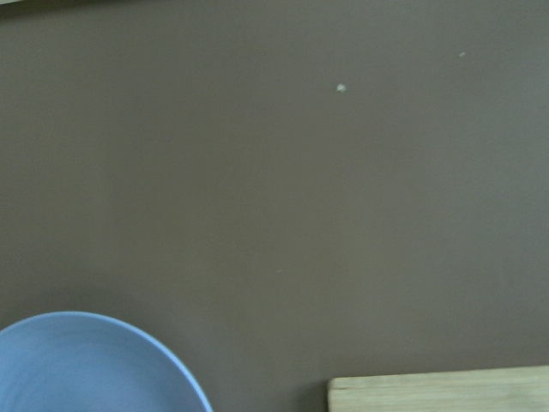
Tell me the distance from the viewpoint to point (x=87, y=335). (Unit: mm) Around 273 mm
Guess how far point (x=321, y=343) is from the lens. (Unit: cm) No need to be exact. Around 27 cm
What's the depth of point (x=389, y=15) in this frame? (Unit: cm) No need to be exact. Around 26 cm
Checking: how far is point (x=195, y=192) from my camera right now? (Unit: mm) Around 282 mm
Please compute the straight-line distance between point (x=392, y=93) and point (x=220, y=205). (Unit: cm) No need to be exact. Around 14 cm
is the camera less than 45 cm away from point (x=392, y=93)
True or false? True
